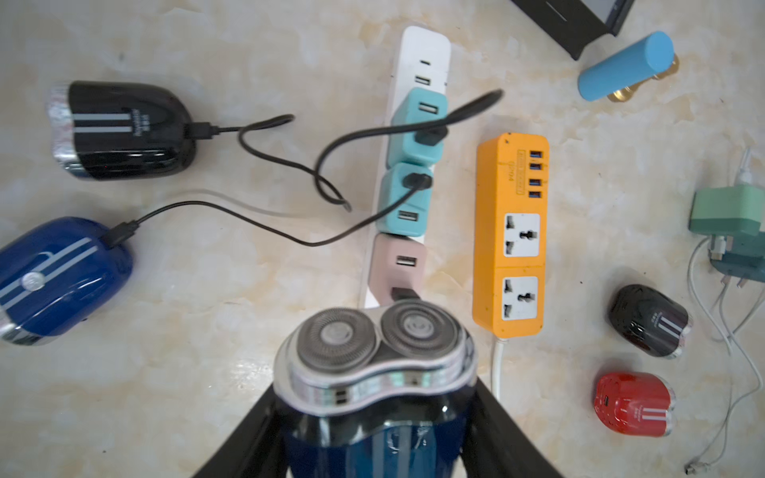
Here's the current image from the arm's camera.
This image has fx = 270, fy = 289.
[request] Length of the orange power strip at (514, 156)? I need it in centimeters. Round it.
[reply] around 16 cm
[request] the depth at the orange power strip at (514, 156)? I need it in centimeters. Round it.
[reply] Close to 22 cm.
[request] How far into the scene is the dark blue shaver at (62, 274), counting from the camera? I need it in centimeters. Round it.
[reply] Maybe 16 cm.
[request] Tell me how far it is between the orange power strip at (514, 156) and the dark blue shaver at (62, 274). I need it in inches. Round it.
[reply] It comes to 12 in.
